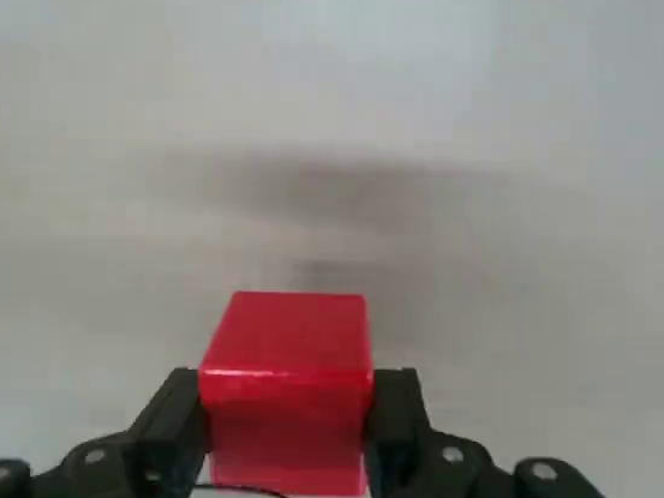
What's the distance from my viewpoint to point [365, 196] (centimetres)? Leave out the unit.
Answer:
25.7
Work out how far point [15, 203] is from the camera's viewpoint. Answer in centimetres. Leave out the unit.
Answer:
27.3
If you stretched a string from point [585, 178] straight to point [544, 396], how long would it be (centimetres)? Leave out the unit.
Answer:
13.7
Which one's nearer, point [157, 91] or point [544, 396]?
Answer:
point [157, 91]
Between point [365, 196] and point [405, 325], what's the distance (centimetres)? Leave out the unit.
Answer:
8.4
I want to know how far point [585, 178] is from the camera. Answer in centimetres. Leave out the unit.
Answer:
24.6
